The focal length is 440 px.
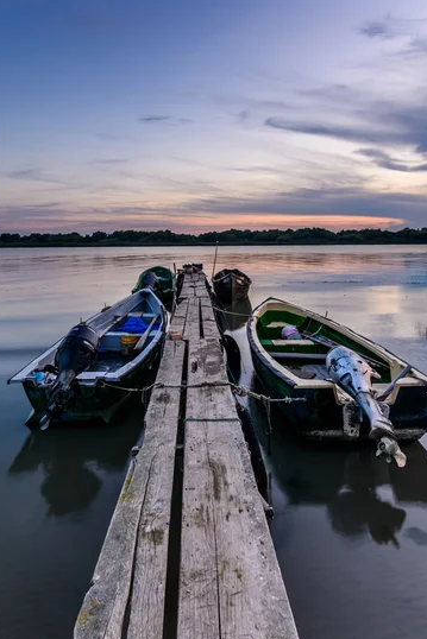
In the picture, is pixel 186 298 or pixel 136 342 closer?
pixel 136 342

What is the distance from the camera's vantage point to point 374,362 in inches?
297

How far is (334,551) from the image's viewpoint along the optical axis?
4.27 m

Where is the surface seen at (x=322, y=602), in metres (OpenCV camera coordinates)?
(0.89, 2.31, 3.65)

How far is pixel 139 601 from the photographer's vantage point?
2597 millimetres

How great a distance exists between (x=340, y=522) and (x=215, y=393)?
6.65ft

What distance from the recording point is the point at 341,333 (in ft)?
29.3

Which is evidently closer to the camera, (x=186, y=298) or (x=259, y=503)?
(x=259, y=503)

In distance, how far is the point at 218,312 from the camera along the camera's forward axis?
59.6 feet

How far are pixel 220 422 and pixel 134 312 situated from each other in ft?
30.0

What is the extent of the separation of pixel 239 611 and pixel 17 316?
1618 centimetres

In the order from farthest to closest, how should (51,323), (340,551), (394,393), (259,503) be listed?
(51,323)
(394,393)
(340,551)
(259,503)

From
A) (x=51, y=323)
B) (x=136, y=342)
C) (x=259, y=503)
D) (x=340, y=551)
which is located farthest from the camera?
(x=51, y=323)

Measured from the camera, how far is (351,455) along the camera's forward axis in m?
6.01

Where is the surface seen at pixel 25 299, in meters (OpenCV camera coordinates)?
(-9.03, -0.95, 21.06)

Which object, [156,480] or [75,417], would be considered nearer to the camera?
[156,480]

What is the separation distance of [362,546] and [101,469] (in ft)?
10.7

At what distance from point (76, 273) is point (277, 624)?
3662 cm

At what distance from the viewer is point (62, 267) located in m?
43.1

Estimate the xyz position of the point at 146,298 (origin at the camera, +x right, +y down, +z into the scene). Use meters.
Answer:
(-2.14, -0.67, 14.11)

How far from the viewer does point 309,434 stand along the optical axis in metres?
6.01

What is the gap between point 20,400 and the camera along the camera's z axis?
8.02 metres

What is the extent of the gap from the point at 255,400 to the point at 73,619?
5.35 m
